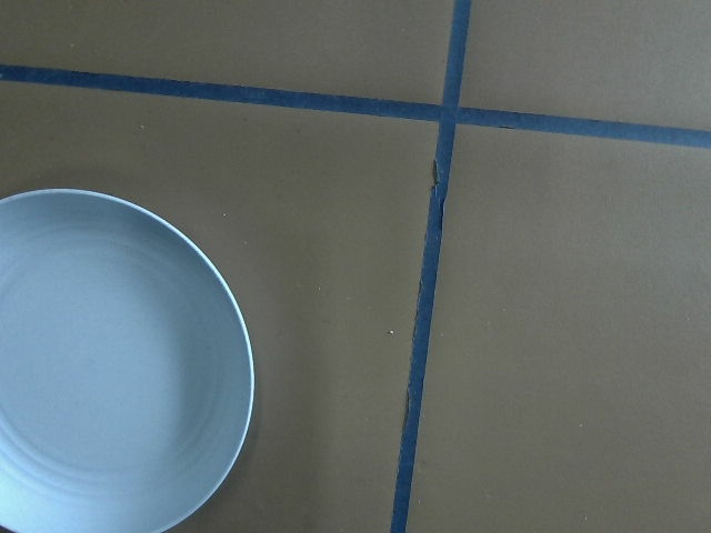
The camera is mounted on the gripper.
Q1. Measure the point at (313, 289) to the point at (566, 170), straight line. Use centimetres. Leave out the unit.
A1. 17.5

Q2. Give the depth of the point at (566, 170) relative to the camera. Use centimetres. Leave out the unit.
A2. 31.9

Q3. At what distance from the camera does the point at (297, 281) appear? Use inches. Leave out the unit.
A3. 13.1

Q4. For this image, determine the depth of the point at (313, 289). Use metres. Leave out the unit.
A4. 0.332

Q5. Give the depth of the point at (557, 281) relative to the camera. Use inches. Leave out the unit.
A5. 12.8

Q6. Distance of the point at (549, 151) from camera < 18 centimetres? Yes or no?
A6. no

